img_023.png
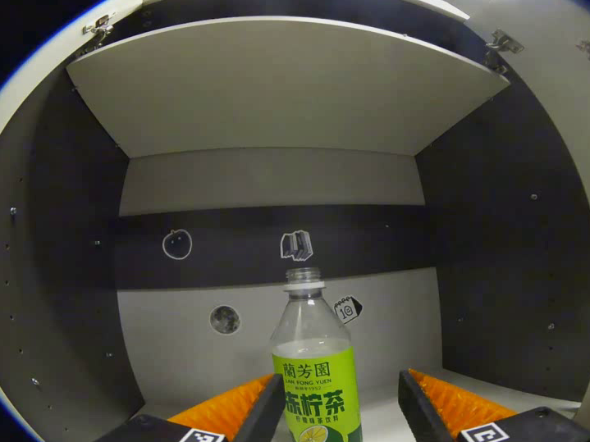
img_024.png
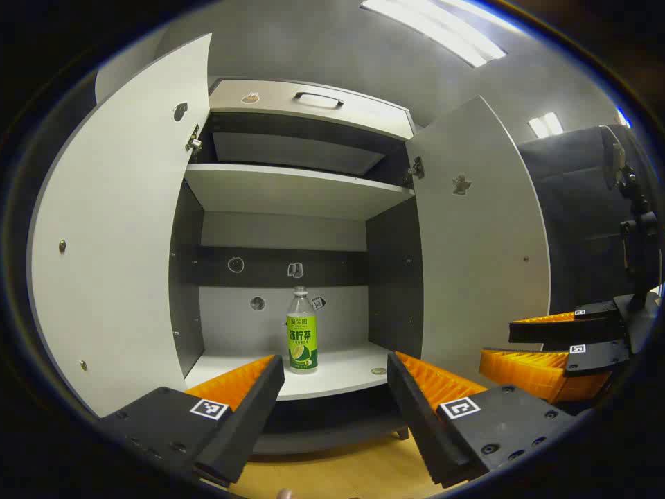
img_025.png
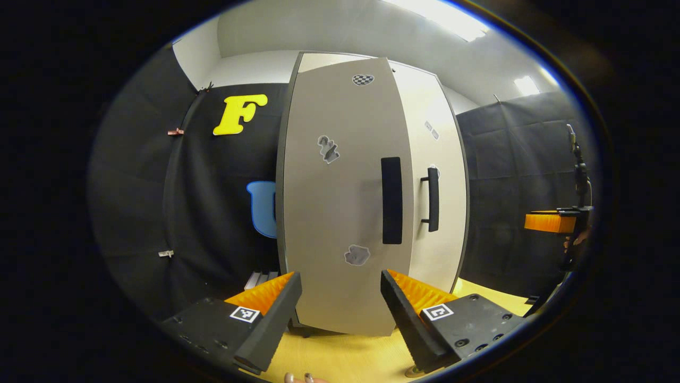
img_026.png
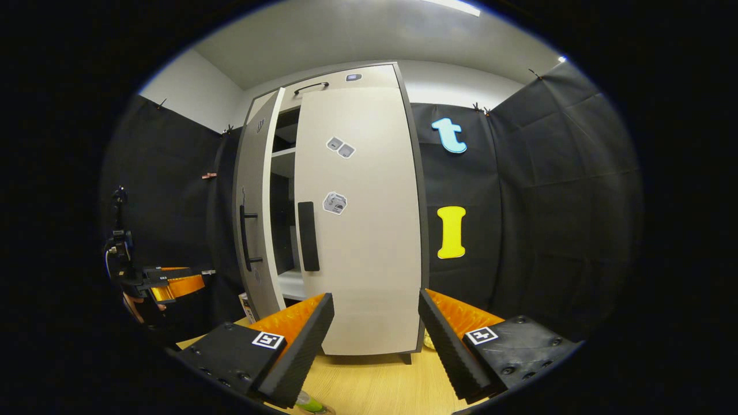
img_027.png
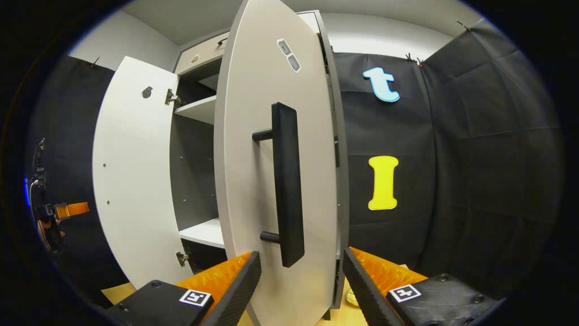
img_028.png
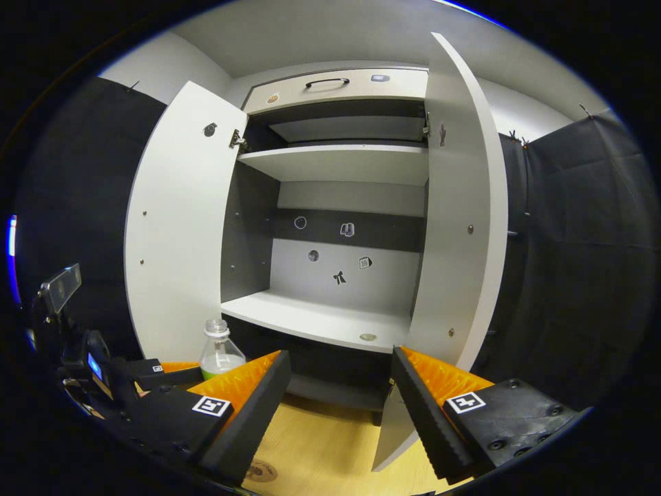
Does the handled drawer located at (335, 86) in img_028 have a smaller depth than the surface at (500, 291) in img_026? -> Yes.
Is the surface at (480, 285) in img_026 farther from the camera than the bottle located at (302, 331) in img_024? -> Yes.
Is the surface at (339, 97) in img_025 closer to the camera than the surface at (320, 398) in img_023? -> No.
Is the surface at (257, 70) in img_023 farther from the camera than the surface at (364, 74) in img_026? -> No.
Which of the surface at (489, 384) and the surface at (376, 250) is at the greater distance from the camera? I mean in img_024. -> surface at (376, 250)
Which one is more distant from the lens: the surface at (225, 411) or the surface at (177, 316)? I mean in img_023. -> surface at (177, 316)
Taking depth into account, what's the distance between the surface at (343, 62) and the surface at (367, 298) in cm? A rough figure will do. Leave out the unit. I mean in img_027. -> 135
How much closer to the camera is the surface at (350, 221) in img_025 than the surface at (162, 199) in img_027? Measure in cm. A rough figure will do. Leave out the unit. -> 12
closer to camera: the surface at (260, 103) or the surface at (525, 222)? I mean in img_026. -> surface at (260, 103)
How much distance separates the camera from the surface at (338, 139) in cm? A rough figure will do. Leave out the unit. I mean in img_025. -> 31
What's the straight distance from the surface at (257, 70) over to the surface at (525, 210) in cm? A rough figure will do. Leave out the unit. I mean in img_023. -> 34
